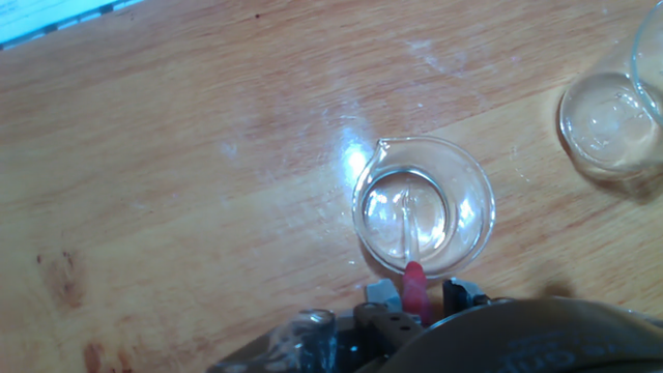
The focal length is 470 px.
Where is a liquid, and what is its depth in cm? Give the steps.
Position in the image: (611, 130)
Opposite edges: (579, 81), (634, 166)
Span in pixels = √((634 − 579)² + (166 − 81)²) = 101 px
Physical span ≈ 6.7 cm
Distance from the camera = focal length × physical span ÷ span in pixels = 470 × 6.7 ÷ 101 = 31.2 cm
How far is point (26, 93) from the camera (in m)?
0.35
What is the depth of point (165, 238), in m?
0.33
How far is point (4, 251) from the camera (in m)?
0.33
